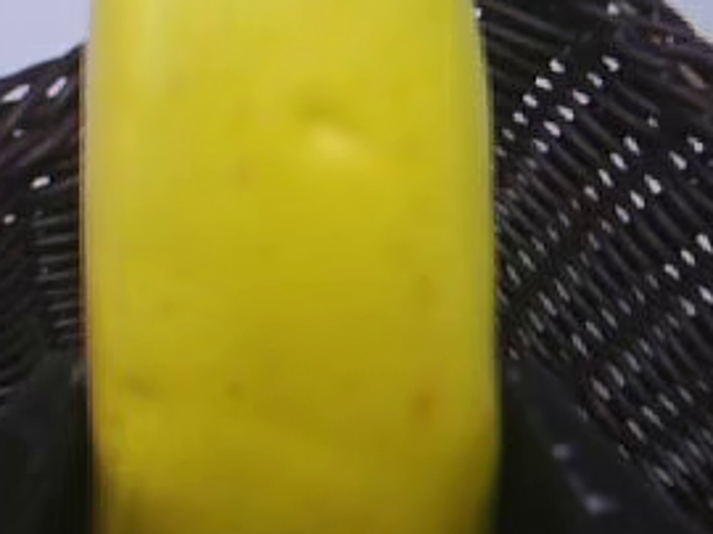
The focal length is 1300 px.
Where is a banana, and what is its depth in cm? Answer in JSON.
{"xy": [286, 204], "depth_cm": 8.8}
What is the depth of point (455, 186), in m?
0.09
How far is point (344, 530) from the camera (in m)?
0.09
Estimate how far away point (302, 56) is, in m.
0.09
